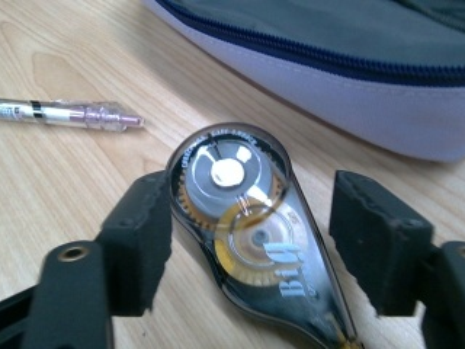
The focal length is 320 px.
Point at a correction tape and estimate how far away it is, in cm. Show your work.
Position in the image: (239, 202)
Endpoints: (205, 128), (287, 325)
Apparent size = √((287 - 205)² + (325 - 128)²) = 213 px
True size ≈ 7.7 cm
Depth = focal length · true size / apparent size = 320 · 7.7 / 213 = 11.6 cm
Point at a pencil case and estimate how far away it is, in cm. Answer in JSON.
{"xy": [409, 70], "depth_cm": 9.3}
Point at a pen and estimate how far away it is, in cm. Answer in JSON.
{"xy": [100, 115], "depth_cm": 15.2}
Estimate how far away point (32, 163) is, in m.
0.154
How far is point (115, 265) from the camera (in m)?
0.067
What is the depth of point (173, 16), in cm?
14.2
